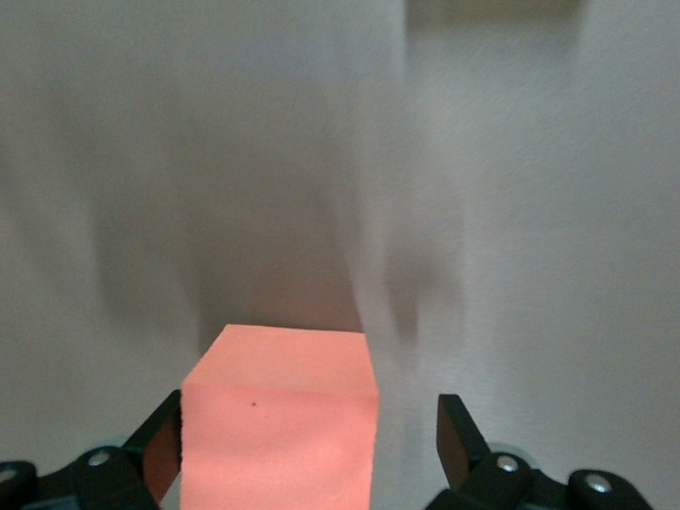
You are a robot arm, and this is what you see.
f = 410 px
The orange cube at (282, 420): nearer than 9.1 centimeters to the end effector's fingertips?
Yes.
